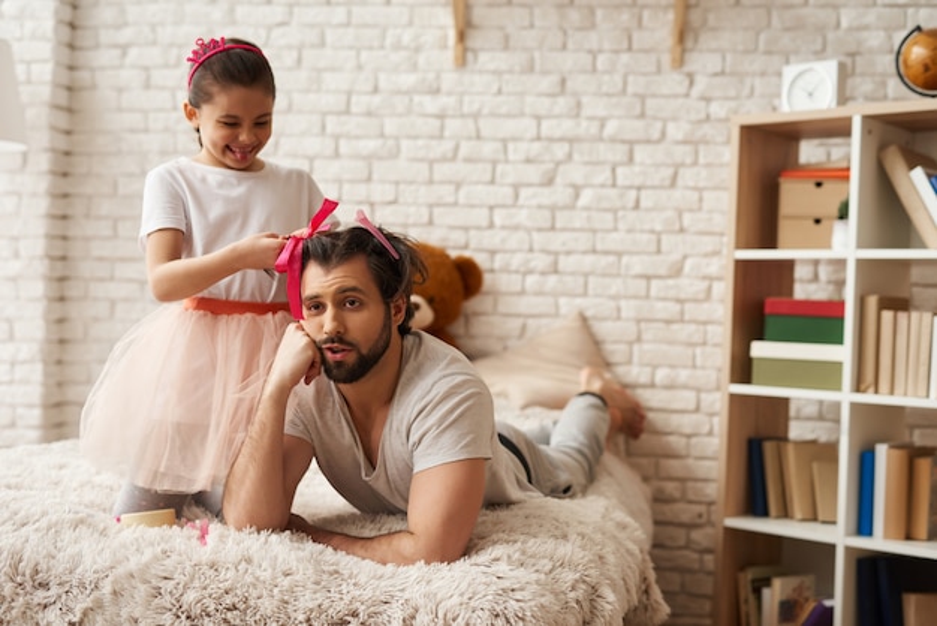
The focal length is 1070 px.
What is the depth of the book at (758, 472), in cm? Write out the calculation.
Edge pixels: (753, 437), (759, 516)
Real size ≈ 22.2 cm
Size in the image = √((759 − 753)² + (516 − 437)²) = 79 px
Distance = focal length × real size / size in the image = 1070 × 22.2 / 79 = 300.7 cm
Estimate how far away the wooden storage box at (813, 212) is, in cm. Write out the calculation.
Edge pixels: (812, 165), (812, 249)
Real size ≈ 22.9 cm
Size in the image = 249 − 165 = 84 px
Distance = focal length × real size / size in the image = 1070 × 22.9 / 84 = 291.7 cm
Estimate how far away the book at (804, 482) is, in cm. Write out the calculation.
Edge pixels: (808, 441), (808, 520)
Real size ≈ 21.7 cm
Size in the image = 520 − 441 = 79 px
Distance = focal length × real size / size in the image = 1070 × 21.7 / 79 = 293.9 cm
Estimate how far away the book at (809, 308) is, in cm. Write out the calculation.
Edge pixels: (763, 305), (844, 309)
Real size ≈ 21.8 cm
Size in the image = √((844 − 763)² + (309 − 305)²) = 81 px
Distance = focal length × real size / size in the image = 1070 × 21.8 / 81 = 288.0 cm
